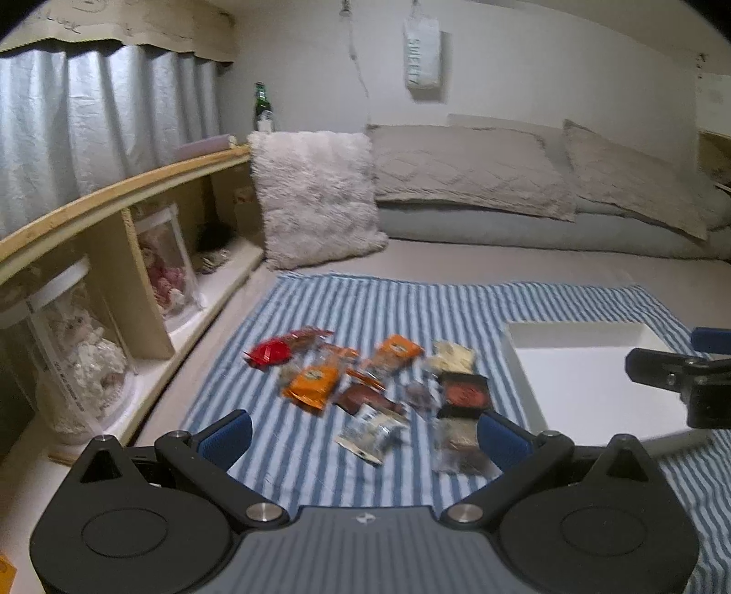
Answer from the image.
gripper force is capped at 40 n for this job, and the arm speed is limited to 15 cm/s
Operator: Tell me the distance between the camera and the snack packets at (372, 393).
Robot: 46.0 cm
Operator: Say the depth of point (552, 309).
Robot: 65.8 cm
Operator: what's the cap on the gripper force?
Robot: the gripper force is capped at 40 n.
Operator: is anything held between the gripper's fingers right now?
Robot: no, it's empty
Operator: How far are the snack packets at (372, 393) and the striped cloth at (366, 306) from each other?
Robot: 25.7 cm
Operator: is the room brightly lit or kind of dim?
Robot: kind of dim, soft light
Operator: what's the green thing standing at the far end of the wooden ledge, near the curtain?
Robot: a green bottle
